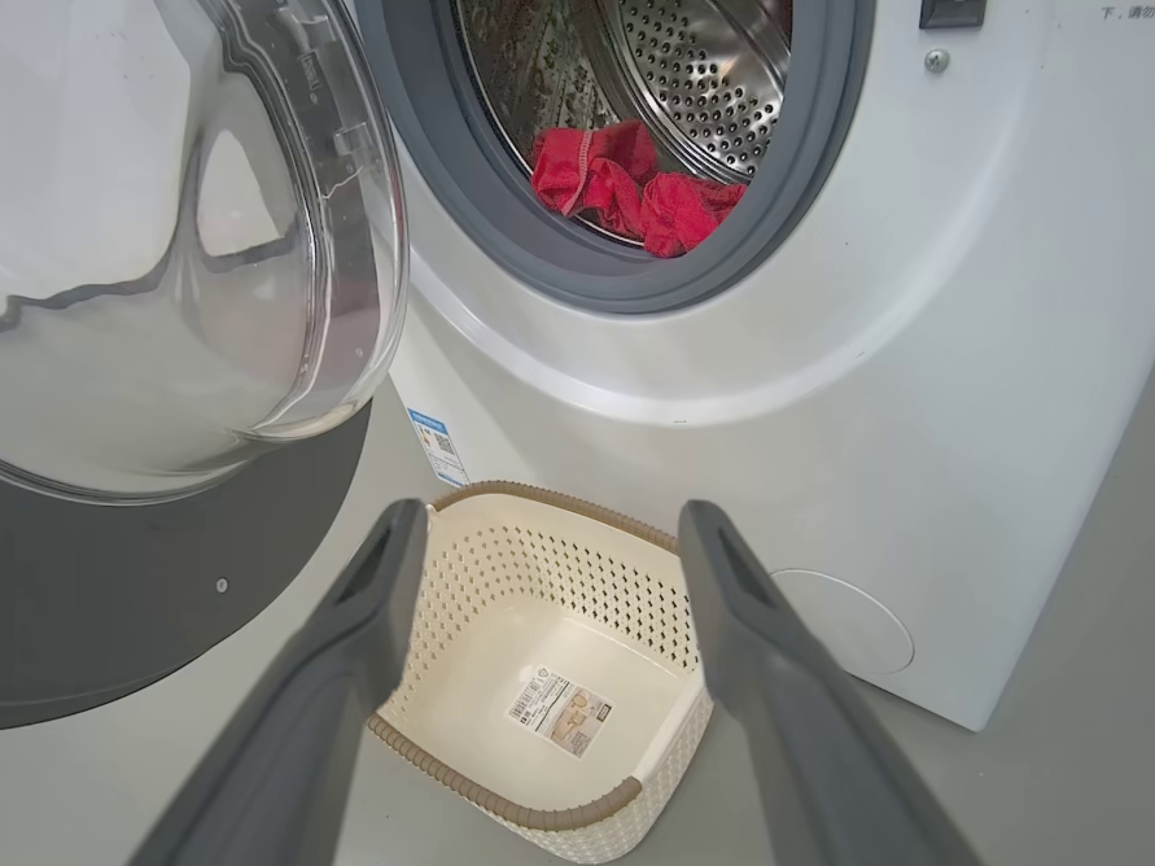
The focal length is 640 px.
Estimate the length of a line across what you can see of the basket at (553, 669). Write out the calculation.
True size ≈ 22.9 cm
Opposite edges: (508, 827), (600, 508)
Size in pixels = √((600 − 508)² + (827 − 508)²) = 332 px
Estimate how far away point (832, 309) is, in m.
0.322
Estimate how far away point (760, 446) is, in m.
0.390
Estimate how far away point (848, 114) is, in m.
0.270
